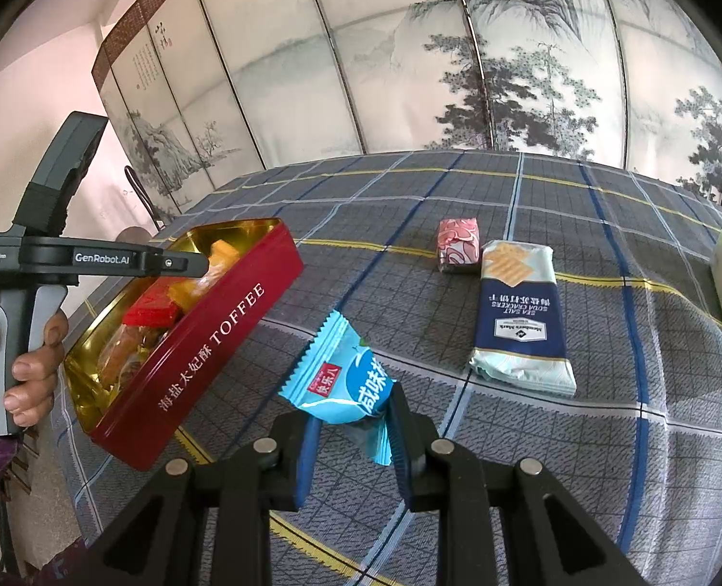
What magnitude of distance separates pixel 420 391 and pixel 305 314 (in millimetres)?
108

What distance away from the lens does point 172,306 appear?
216 mm

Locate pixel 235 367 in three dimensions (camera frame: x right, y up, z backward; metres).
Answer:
(-0.088, -0.052, -0.191)

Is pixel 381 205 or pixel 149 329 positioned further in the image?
pixel 381 205

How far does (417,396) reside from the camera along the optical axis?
145mm

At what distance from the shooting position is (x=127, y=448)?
0.123 meters

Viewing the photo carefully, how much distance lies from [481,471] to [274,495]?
0.053 m

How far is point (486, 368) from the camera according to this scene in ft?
0.445

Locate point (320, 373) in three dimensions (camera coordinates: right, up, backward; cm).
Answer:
(-1.4, -2.7, -9.7)

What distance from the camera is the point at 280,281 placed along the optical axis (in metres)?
0.244

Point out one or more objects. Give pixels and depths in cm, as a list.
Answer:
- pink wrapped snack (459,243): 20.3 cm
- soda cracker pack (522,316): 14.8 cm
- light blue snack packet (344,373): 10.0 cm
- red toffee tin (223,325): 19.3 cm

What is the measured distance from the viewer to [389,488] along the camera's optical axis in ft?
0.361

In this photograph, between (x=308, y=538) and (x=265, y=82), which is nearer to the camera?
(x=308, y=538)

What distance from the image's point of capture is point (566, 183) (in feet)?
0.987

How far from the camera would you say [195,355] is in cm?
17.1

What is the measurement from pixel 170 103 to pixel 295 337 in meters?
1.795

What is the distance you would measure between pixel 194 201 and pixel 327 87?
1.256 m

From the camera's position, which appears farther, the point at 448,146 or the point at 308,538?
the point at 448,146
